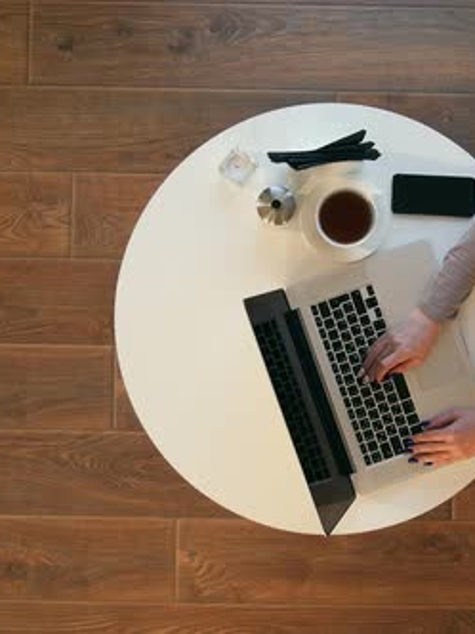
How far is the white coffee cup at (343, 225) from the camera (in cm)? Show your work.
Endpoints: (298, 219), (388, 219)
Physical span ≈ 15.0 cm
Span in the image = 388 - 298 = 90 px
Focal length ≈ 890 px
Distance from the camera = focal length * physical span / span in the image = 890 * 15.0 / 90 = 148.3 cm
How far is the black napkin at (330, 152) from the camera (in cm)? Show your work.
Endpoints: (268, 158), (375, 144)
Physical span ≈ 17.7 cm
Span in the image = sqrt((375 - 268)^2 + (158 - 144)^2) = 108 px
Distance from the camera = focal length * physical span / span in the image = 890 * 17.7 / 108 = 145.9 cm
